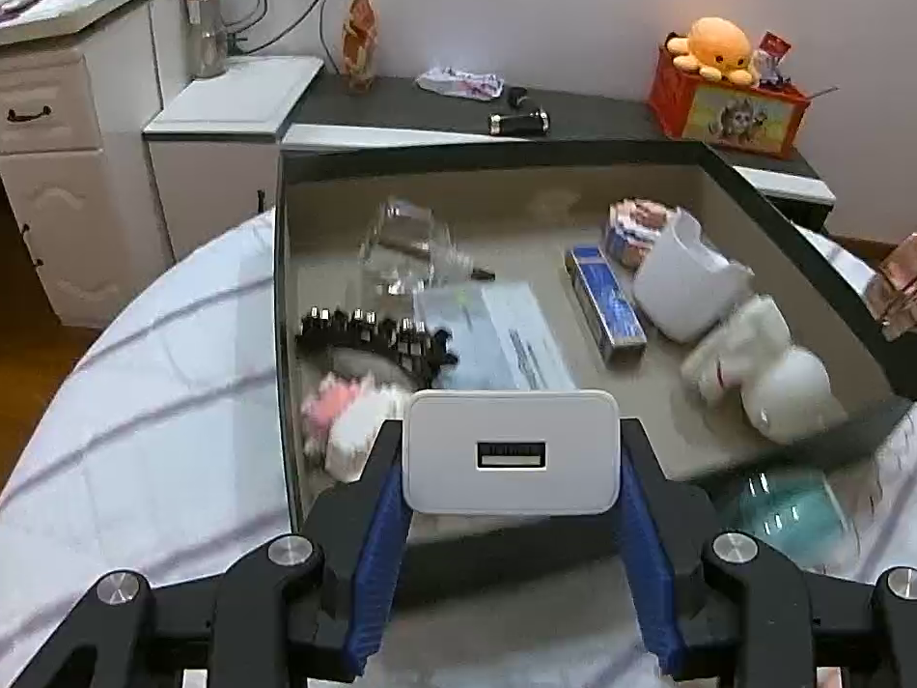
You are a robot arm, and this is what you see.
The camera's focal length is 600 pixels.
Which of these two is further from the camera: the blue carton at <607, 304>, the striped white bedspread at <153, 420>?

the blue carton

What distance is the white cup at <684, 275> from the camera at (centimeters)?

28.3 cm

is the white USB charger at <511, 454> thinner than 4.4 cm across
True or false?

true

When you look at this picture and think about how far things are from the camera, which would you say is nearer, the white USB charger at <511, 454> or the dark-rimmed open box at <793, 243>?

the white USB charger

